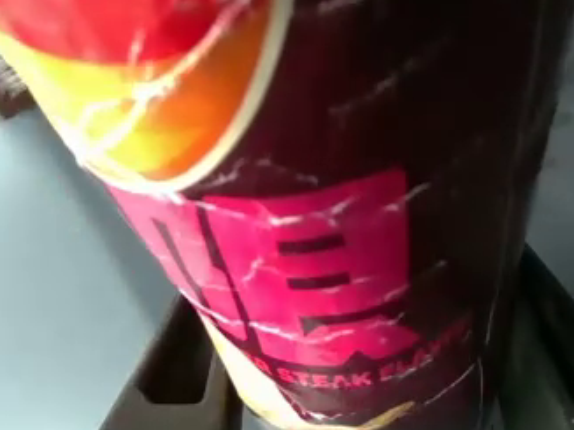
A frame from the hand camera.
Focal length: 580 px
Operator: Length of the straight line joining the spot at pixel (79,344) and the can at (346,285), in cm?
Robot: About 22.1 cm
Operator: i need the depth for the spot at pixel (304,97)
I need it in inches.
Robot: About 2.0 in
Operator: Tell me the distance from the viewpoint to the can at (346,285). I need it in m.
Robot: About 0.067 m
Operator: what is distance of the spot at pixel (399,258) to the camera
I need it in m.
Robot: About 0.066 m
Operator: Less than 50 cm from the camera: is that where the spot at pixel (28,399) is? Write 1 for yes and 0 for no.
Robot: 1
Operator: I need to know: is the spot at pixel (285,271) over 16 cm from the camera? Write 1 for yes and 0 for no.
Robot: 0
